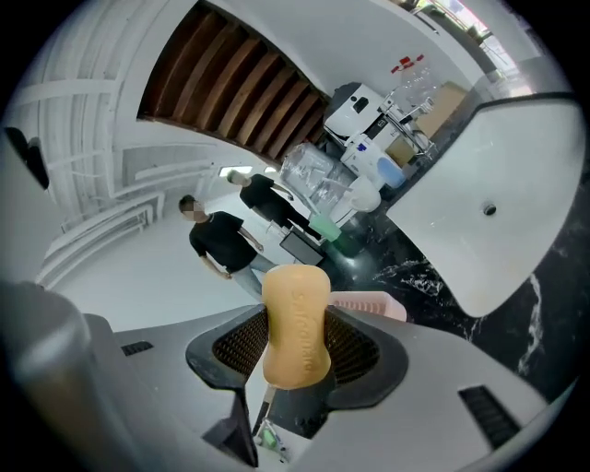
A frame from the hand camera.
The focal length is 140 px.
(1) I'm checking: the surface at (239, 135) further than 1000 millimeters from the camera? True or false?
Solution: true
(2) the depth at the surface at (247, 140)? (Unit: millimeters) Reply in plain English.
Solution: In this image, the depth of the surface at (247, 140) is roughly 1522 millimeters.
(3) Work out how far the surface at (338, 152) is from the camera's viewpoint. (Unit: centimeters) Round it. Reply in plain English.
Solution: In this image, the depth of the surface at (338, 152) is roughly 170 centimeters.
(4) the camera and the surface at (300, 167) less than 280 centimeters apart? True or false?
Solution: true
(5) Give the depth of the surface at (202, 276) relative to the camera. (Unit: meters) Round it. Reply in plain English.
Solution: The camera is separated from the surface at (202, 276) by 1.53 meters.
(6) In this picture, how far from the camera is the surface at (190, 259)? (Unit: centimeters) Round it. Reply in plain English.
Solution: In camera coordinates, the surface at (190, 259) has a depth of 154 centimeters.
